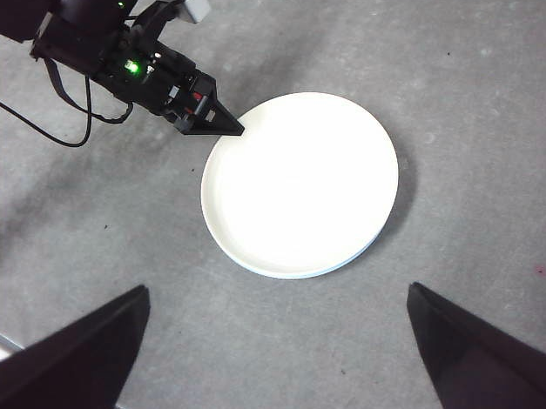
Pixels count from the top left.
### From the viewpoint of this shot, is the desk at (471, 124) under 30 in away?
Yes.

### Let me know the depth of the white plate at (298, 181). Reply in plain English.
Around 17.1 in.

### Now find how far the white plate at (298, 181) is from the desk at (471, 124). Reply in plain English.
Estimated: 7.8 in.

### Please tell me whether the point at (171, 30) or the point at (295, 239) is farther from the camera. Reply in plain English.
The point at (171, 30) is the farther one.

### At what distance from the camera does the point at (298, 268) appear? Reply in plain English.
That's 15.0 in.

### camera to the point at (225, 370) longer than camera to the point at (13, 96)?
No.

